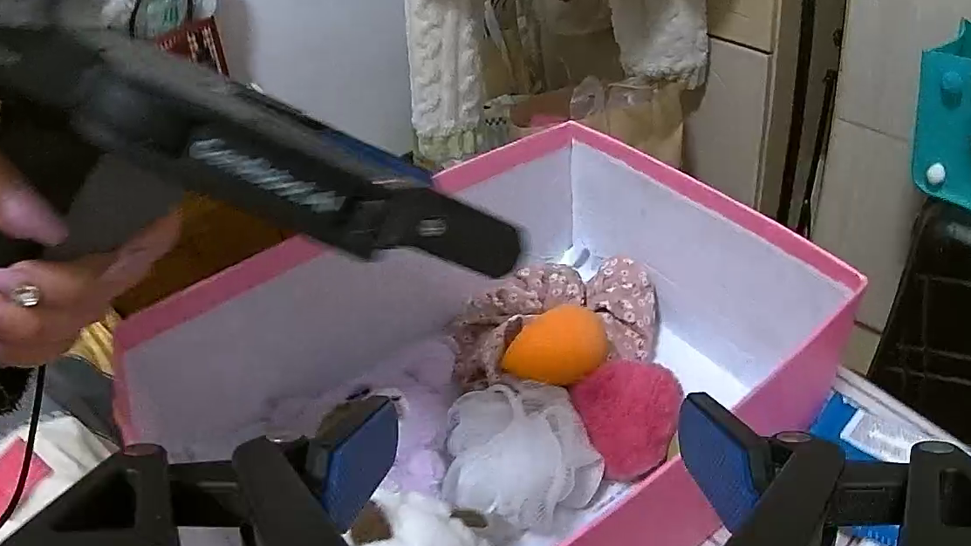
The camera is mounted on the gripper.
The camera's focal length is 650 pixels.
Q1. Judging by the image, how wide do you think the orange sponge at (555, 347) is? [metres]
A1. 0.047

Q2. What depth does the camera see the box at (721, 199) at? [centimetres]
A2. 30.7

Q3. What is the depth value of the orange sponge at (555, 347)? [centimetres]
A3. 31.0

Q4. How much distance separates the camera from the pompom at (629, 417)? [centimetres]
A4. 29.2

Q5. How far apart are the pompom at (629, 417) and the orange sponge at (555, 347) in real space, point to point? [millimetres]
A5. 49

